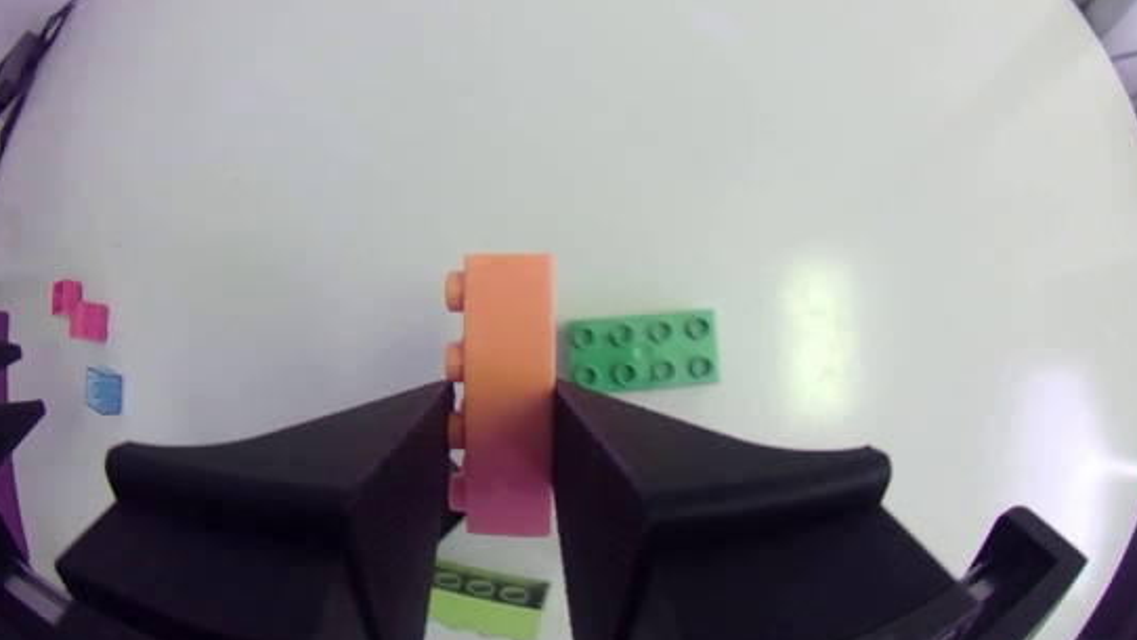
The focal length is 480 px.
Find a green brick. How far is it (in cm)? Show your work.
Location: (630, 351)
Edges: (639, 317), (644, 388)
Apparent span = sqrt((644 - 639)^2 + (388 - 317)^2) = 71 px
True span: about 2.9 cm
Distance = focal length * true span / apparent span = 480 * 2.9 / 71 = 19.6 cm
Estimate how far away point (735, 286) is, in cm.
20.2
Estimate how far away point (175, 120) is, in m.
0.31
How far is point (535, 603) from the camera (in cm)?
16.8
